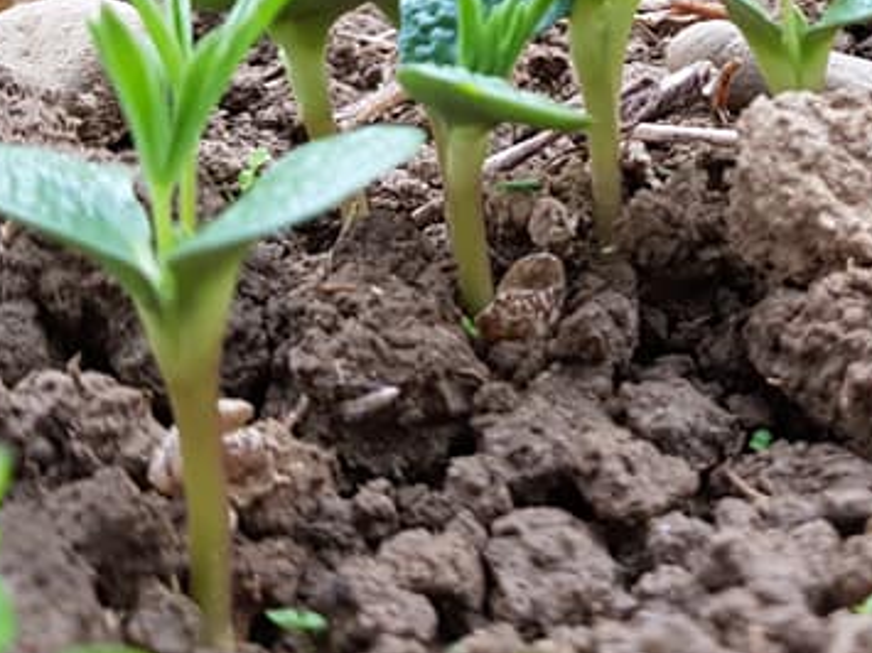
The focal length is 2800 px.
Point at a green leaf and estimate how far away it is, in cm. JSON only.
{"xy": [303, 187], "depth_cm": 37.9}
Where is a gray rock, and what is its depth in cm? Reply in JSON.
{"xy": [843, 77], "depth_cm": 51.5}
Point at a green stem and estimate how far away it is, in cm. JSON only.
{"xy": [603, 92], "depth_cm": 46.2}
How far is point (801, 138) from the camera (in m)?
0.45
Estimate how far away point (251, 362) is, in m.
0.44
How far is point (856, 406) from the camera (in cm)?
42.8
